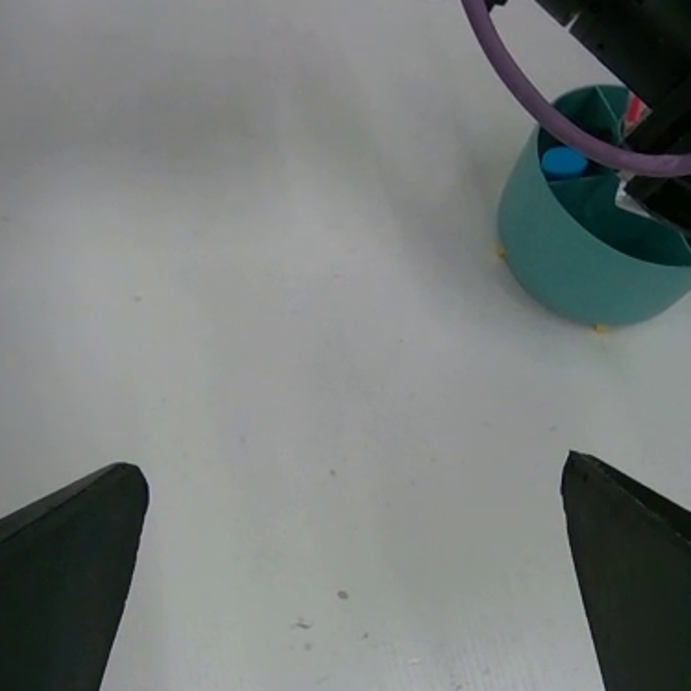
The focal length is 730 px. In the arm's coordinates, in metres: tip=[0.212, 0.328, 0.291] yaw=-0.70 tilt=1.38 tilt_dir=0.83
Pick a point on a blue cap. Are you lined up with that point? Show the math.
Blue cap: at (562, 163)
Going straight down, the gripper lands at: (257, 663)
Error right in the image ≈ 0.148 m
Error up in the image ≈ 0.262 m
Image right, in the arm's axes = (cos(yaw), sin(yaw)) = (cos(-0.70), sin(-0.70)) = (0.765, -0.644)
Image up, in the arm's axes = (-sin(yaw), cos(yaw)) = (0.644, 0.765)
Move = error right × image right + error up × image up = 0.148 × (0.765, -0.644) + 0.262 × (0.644, 0.765) = (0.282, 0.105) m
Target = tip + move = (0.212, 0.328) + (0.282, 0.105) = (0.494, 0.433) m
Distance to move = √(0.282² + 0.105²) = 0.301 m
Lined up (within 0.02 m)? 0.301 ≥ 0.02, so no
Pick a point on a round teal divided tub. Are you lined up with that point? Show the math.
Round teal divided tub: at (610, 266)
Going straight down, the gripper lands at: (257, 663)
Error right in the image ≈ 0.187 m
Error up in the image ≈ 0.215 m
Image right, in the arm's axes = (cos(yaw), sin(yaw)) = (cos(-0.70), sin(-0.70)) = (0.765, -0.644)
Image up, in the arm's axes = (-sin(yaw), cos(yaw)) = (0.644, 0.765)
Move = error right × image right + error up × image up = 0.187 × (0.765, -0.644) + 0.215 × (0.644, 0.765) = (0.282, 0.044) m
Target = tip + move = (0.212, 0.328) + (0.282, 0.044) = (0.494, 0.372) m
Distance to move = √(0.282² + 0.044²) = 0.285 m
Lined up (within 0.02 m)? 0.285 ≥ 0.02, so no
